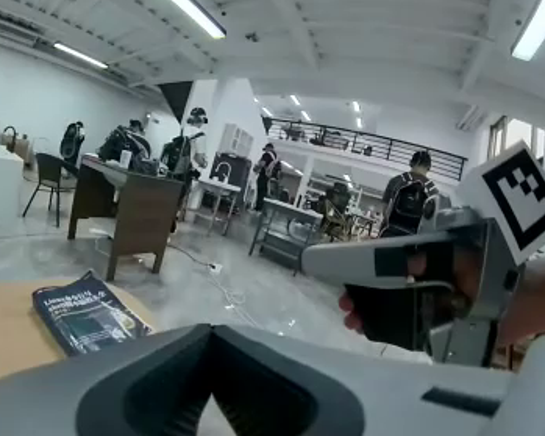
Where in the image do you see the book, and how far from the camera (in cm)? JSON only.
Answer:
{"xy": [85, 311], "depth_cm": 39.0}

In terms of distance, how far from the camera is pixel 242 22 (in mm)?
2510

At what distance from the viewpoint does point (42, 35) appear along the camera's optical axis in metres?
2.255

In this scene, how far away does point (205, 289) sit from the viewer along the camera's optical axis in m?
1.744

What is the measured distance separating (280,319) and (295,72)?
3.227m

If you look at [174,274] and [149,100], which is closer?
[174,274]

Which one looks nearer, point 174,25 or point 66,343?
point 66,343

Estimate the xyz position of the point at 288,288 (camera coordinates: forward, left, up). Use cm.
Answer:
(243.4, -17.5, -72.0)

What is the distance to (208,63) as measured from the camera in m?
3.617

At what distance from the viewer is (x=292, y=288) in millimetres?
2459

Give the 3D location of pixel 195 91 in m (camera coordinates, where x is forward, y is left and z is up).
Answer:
(3.986, 1.357, 2.429)

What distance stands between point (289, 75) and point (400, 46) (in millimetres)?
1548

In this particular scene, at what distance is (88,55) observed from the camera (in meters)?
3.000

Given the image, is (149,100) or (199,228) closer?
(199,228)

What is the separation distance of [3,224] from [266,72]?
3857mm

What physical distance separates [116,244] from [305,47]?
298.5 centimetres

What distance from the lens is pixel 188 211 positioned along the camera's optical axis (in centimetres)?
378.7

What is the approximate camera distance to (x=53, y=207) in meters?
2.016
